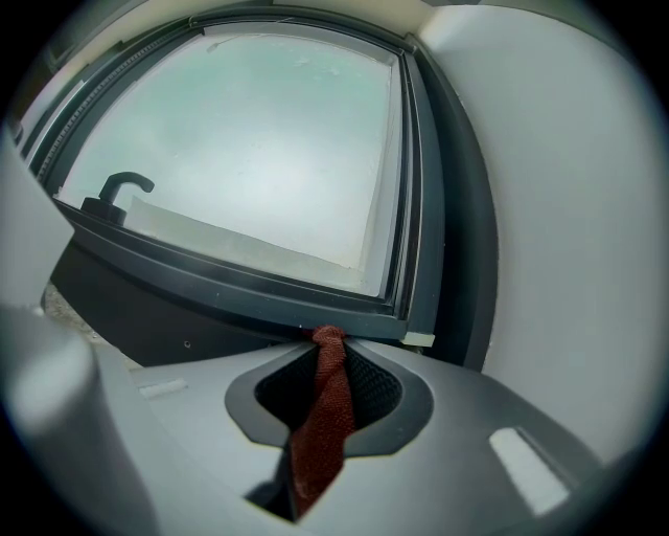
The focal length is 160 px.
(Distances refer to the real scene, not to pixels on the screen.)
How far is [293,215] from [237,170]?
0.321ft

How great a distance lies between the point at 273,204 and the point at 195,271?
0.118 meters

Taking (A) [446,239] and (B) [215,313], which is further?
(A) [446,239]

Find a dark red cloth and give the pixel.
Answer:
(323, 419)

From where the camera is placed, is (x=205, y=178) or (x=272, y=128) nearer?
(x=205, y=178)

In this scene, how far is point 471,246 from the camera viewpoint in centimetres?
11.5

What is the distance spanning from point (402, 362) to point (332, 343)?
0.149 ft

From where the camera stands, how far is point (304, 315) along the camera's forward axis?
0.092 metres

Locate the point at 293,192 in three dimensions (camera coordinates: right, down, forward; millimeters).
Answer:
(-52, -89, 187)

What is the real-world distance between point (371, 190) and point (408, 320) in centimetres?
18.5

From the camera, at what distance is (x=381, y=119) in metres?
0.247

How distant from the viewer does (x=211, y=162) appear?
15.8 cm

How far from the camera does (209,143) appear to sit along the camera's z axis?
0.518 ft

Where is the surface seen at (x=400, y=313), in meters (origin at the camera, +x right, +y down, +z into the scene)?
(0.054, 0.042, 0.120)

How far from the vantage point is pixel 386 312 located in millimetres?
130

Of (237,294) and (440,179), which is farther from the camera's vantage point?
(440,179)

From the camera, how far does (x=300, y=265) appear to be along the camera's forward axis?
0.591 ft

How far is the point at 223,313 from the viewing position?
8.2 cm
